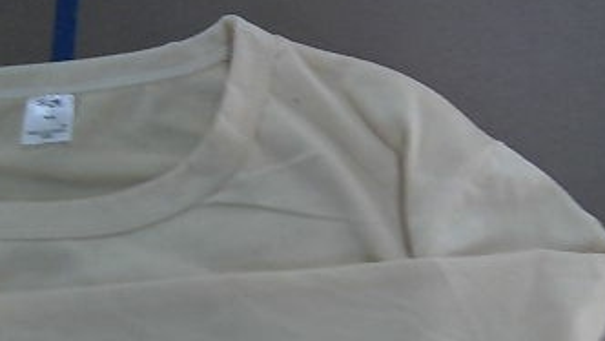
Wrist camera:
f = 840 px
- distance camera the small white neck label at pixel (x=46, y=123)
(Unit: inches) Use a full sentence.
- The small white neck label at pixel (x=46, y=123) is at a depth of 14.5 inches.
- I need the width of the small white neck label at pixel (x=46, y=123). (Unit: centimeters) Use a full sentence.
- For the small white neck label at pixel (x=46, y=123), the width is 2.2 centimeters.
